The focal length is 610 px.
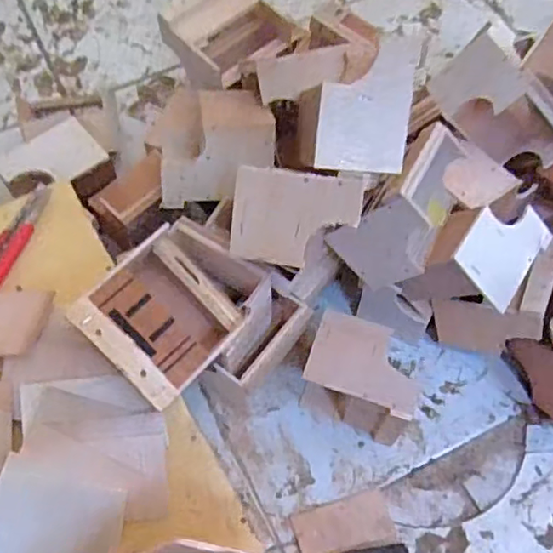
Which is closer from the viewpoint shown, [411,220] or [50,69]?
[411,220]

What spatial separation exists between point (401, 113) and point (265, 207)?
0.421 feet

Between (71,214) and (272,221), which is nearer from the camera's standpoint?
(272,221)

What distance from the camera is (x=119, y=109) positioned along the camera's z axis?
2.615 ft

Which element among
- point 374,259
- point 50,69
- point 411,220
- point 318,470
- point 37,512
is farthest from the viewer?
point 50,69

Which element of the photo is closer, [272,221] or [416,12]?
[272,221]

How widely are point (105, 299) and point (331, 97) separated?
0.748 feet

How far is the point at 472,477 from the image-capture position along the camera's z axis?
23.51 inches

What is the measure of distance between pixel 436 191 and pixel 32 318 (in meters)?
0.367

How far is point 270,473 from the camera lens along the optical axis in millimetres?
596

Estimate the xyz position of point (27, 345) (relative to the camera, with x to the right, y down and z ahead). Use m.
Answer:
(-0.197, 0.055, 0.478)

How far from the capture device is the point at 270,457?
60.3 centimetres

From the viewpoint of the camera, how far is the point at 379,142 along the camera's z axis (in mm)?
483

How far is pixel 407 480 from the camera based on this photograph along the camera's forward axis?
0.592m

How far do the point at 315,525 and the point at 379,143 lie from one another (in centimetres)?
35.6

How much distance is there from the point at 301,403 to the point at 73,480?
25.7 centimetres

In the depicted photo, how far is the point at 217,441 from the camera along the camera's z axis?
0.610 m

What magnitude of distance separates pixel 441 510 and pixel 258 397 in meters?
0.211

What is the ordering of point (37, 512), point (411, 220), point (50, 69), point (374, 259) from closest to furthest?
point (37, 512) → point (411, 220) → point (374, 259) → point (50, 69)

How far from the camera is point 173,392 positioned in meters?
0.432

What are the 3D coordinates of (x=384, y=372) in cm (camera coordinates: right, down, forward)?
(9.7, 8.6, 54.0)

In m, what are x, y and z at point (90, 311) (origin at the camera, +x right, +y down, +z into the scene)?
(-0.133, 0.025, 0.432)

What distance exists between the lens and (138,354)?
0.435m
